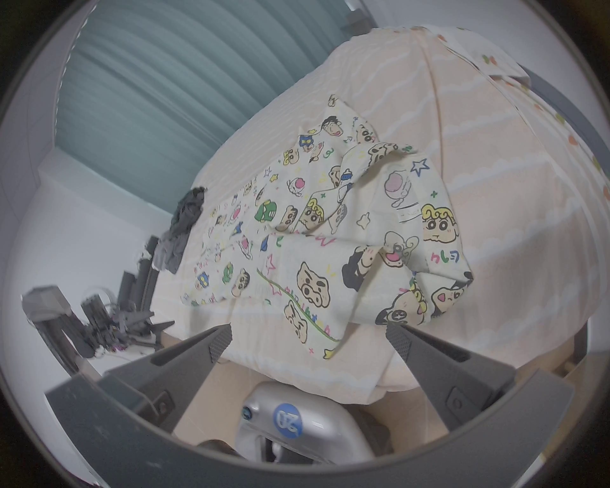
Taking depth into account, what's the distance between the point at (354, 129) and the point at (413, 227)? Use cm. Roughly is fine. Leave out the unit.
20
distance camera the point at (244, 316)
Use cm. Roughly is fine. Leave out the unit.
25
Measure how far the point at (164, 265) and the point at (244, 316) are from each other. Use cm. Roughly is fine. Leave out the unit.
68
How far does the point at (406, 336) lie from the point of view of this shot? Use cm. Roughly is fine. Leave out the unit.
7
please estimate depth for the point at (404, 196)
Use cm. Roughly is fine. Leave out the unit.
17
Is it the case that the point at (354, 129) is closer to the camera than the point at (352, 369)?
No.
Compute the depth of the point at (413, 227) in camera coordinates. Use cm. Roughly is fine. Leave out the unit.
15
